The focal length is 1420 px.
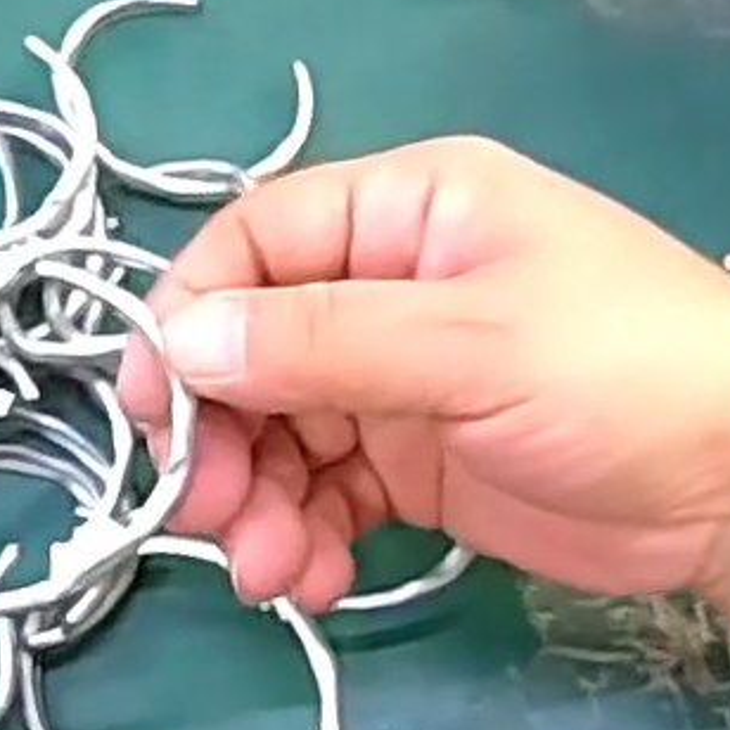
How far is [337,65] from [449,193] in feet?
0.415

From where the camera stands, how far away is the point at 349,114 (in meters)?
0.353

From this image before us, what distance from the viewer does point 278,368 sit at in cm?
22.8

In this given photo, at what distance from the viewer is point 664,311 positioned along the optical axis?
230mm

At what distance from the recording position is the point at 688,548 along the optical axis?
0.245 m

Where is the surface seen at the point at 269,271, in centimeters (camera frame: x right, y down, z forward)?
(-1.7, -1.7, 24.9)

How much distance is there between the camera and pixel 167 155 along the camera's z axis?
34.3 cm

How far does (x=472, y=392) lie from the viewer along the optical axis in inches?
8.78

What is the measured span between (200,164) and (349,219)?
0.342ft

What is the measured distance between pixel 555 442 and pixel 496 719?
0.096 m

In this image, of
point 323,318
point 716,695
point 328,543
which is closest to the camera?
point 323,318

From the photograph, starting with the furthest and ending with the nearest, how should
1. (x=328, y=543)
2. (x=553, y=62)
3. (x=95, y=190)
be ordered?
(x=553, y=62) → (x=95, y=190) → (x=328, y=543)

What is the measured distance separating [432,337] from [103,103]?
6.41 inches

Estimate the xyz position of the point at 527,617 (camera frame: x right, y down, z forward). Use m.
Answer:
(0.034, 0.053, 0.308)

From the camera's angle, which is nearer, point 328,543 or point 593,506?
point 593,506

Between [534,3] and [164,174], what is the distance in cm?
10.9

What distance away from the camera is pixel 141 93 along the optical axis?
0.355 m

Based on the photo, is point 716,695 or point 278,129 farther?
point 278,129

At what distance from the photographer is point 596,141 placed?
357 millimetres

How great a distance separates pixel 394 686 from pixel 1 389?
0.346 ft

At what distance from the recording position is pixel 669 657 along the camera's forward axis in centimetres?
30.3

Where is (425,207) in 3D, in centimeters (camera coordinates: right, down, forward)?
(1.0, -2.7, 24.5)

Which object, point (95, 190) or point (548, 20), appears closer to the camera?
point (95, 190)
